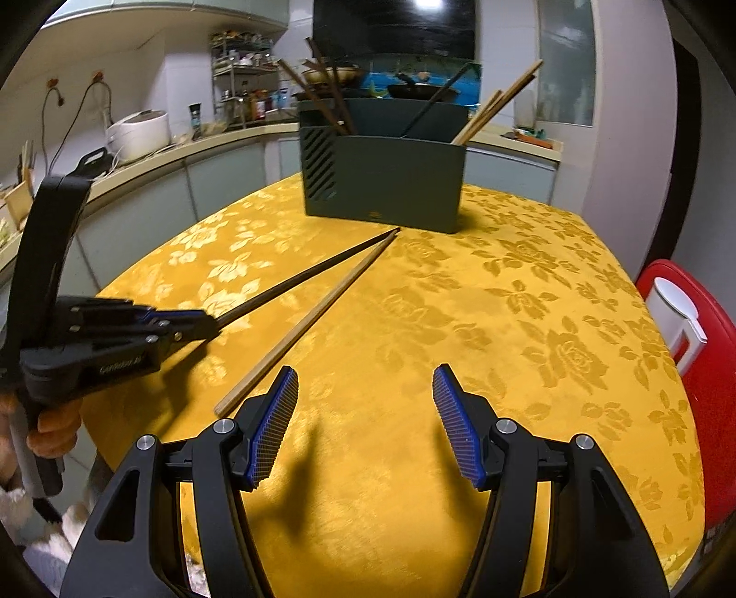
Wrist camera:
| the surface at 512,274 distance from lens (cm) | 26.7 |
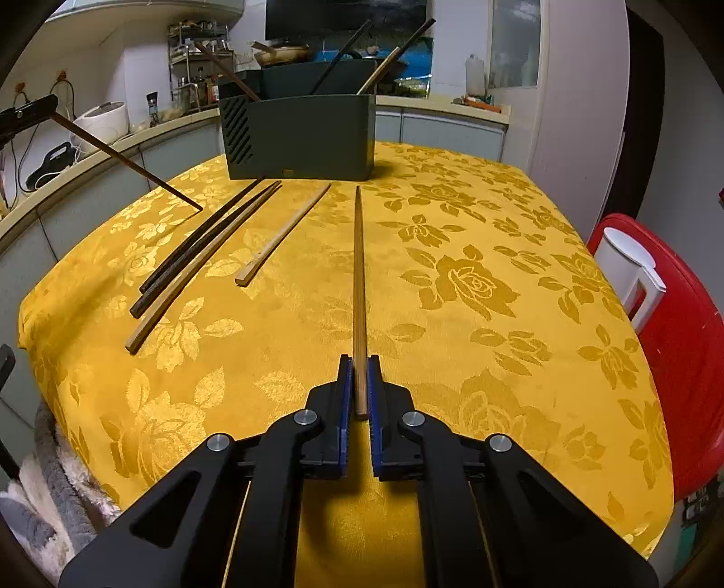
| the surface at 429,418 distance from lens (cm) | 7.3 |
